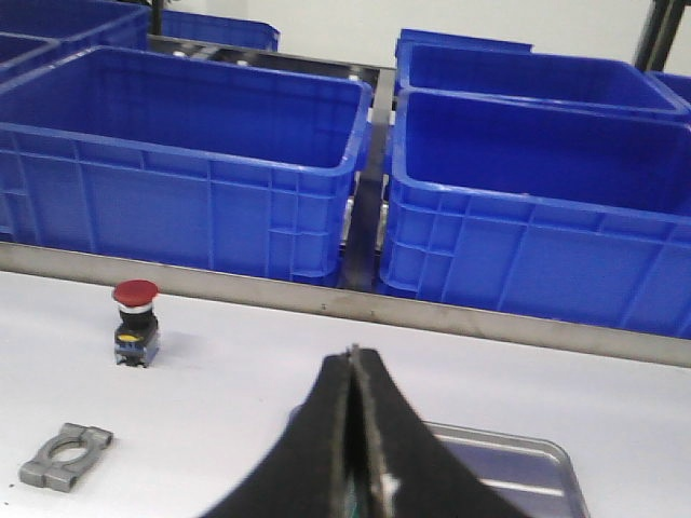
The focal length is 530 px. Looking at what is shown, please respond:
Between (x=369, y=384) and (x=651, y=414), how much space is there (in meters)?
0.531

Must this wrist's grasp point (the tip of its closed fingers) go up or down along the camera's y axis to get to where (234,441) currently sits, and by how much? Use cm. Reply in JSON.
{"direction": "down", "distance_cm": 12.6}

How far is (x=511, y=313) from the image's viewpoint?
0.599 metres

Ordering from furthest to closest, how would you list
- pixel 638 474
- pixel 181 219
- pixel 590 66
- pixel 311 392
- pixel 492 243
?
1. pixel 590 66
2. pixel 181 219
3. pixel 492 243
4. pixel 638 474
5. pixel 311 392

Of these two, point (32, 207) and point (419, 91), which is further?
point (419, 91)

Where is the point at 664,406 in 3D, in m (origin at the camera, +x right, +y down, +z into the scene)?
(0.319, 0.158, 0.531)

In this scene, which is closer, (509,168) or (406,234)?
(406,234)

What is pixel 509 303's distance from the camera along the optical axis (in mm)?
593

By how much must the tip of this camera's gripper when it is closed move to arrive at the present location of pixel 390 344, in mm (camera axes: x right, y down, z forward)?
(49, 74, 457)

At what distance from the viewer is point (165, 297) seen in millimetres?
611

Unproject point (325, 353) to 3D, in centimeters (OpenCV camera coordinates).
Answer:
(-1.7, 11.0, 54.8)

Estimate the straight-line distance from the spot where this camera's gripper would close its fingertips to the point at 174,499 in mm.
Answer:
325

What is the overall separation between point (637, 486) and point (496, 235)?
9.74 inches

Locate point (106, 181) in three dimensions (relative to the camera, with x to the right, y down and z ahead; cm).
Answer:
(-25.0, -6.9, 56.8)

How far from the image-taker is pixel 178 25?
213.2 centimetres

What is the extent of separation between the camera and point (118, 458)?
0.407 meters

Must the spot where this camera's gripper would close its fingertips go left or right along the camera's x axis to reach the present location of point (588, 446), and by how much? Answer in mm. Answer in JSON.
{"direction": "right", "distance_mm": 214}

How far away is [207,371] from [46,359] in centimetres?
14.7

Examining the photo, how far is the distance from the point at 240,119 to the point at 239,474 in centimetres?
57.1

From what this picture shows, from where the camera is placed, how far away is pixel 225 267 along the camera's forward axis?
61.6 centimetres

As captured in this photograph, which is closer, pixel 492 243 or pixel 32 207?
pixel 492 243

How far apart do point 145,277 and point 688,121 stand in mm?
757

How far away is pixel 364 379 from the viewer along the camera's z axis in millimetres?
98

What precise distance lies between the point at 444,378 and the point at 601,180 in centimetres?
46.2

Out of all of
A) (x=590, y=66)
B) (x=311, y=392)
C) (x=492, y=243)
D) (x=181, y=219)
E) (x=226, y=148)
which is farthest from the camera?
(x=590, y=66)

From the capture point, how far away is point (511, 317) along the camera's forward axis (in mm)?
590

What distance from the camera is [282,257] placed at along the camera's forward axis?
598mm
